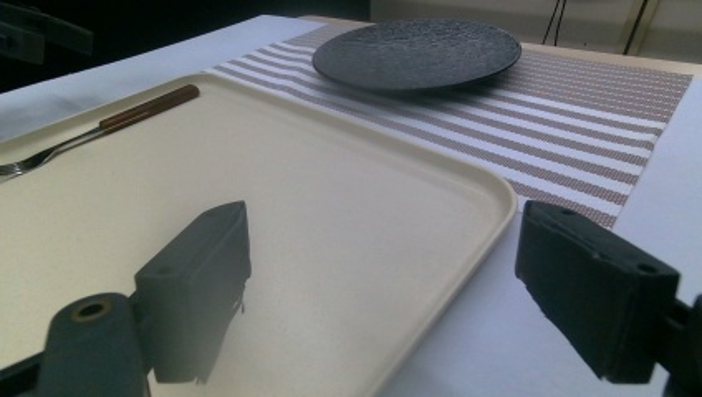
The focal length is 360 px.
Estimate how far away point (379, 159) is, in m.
0.25
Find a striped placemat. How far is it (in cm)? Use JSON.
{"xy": [558, 123], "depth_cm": 26.9}
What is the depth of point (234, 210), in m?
0.09
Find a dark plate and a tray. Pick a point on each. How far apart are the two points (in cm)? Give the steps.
Dark plate: pixel (418, 53), depth ≈ 39.5 cm
Tray: pixel (378, 217), depth ≈ 20.6 cm
Offset in the image plane ≈ 18.0 cm
Depth offset = 39.5 - 20.6 = 18.9 cm
Straight-line distance = sqrt(offset in the image plane^2 + depth offset^2) = sqrt(18.0^2 + 18.9^2) = 26.1 cm
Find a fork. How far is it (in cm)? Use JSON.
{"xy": [186, 93], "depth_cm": 36.7}
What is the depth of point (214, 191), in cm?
24.2
